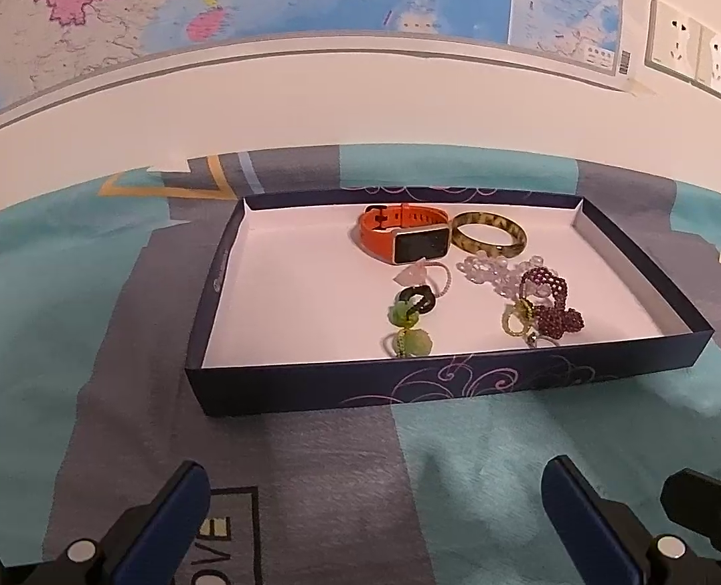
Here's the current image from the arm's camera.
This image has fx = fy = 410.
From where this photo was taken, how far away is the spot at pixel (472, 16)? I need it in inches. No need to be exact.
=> 12 inches.
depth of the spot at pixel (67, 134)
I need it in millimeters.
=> 324 millimeters.
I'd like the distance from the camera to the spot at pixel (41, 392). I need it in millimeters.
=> 185 millimeters.
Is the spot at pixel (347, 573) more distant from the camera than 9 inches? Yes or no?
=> No.
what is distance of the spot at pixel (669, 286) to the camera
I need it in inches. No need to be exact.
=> 9 inches.
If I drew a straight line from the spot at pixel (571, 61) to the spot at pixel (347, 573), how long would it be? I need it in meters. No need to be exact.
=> 0.47 meters.
